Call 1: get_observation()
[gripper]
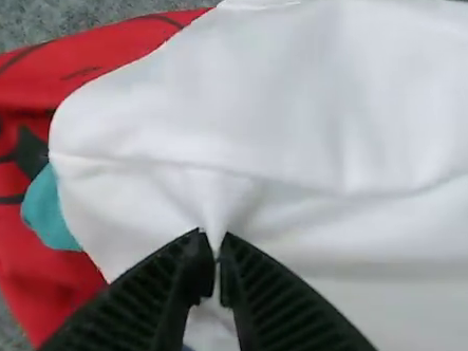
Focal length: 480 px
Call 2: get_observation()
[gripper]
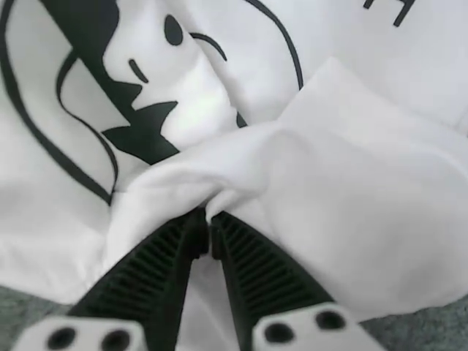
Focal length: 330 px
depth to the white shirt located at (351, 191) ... 137 millimetres
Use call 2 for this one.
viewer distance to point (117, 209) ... 136 millimetres
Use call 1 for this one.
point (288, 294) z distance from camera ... 109 millimetres
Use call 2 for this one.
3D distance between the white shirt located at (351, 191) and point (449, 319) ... 73 millimetres
